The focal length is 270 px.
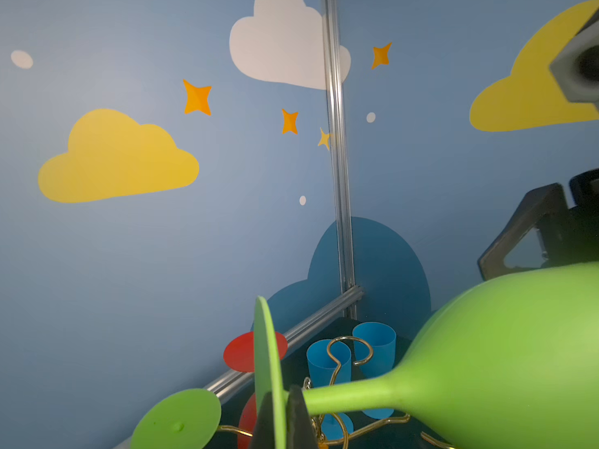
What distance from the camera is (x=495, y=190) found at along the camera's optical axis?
2.100 ft

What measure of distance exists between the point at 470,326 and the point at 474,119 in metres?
0.664

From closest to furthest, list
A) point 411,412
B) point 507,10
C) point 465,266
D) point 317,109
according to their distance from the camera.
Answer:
point 411,412
point 507,10
point 465,266
point 317,109

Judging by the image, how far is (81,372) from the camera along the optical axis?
1.340 ft

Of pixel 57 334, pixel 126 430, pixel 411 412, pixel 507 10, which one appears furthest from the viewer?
pixel 507 10

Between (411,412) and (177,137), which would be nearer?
(411,412)

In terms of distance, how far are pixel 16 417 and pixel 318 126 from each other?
831mm

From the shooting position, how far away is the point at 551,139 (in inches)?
22.43

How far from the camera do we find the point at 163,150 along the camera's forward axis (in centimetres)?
49.2

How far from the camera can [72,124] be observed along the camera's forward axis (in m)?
0.394

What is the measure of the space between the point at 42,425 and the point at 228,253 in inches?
15.75

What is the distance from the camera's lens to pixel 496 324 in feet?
0.328

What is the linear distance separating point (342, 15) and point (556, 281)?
854 mm

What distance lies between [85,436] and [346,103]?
0.912 meters

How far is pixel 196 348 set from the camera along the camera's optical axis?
0.559 metres

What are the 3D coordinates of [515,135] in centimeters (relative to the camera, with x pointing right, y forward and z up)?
(42.9, 60.2, 16.4)

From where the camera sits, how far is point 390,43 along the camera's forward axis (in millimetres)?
717

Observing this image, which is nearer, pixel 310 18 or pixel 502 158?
pixel 502 158

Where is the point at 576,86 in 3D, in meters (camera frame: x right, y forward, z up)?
(0.145, 0.163, 0.067)

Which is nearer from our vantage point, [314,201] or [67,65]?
[67,65]

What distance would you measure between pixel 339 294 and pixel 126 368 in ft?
2.177

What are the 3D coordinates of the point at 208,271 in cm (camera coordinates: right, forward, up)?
(-19.8, 57.0, -9.7)

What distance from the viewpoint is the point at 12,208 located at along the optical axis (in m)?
0.347
